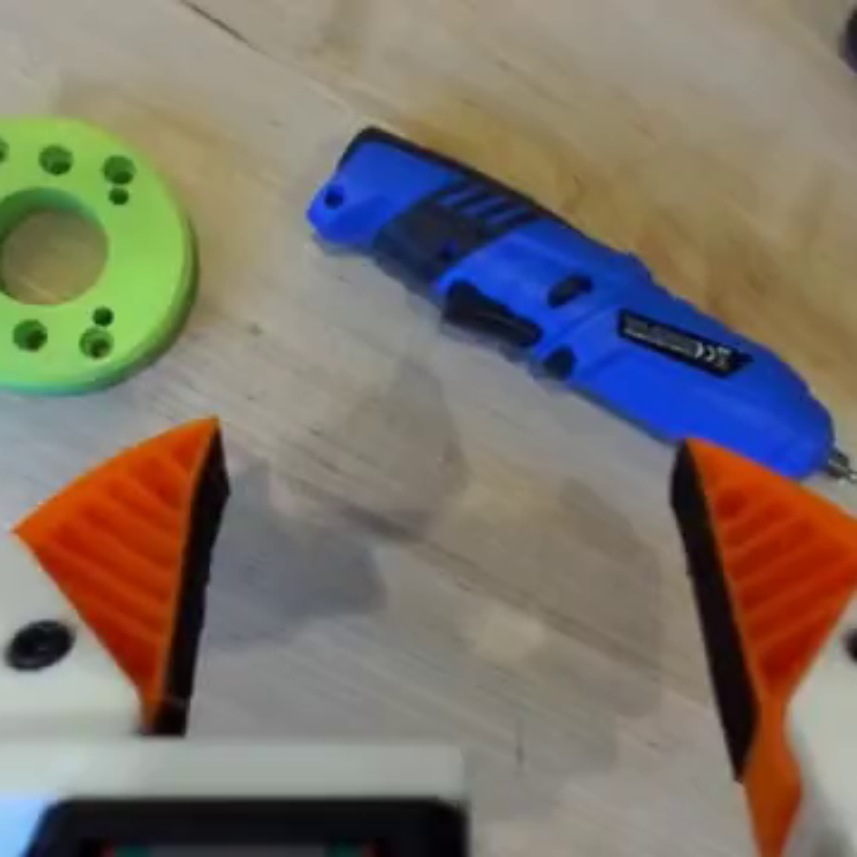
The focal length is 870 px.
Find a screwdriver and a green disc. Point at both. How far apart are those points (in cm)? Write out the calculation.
Screwdriver: pixel (529, 284), depth ≈ 28.9 cm
Green disc: pixel (27, 165), depth ≈ 27.6 cm
Offset across the image ≈ 16.5 cm
Depth offset = 28.9 − 27.6 = 1.3 cm
Distance = √(offset across the image² + depth offset²) = √(16.5² + 1.3²) = 16.6 cm
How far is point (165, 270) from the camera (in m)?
0.28
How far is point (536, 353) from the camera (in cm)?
29.8
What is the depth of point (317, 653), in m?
0.30
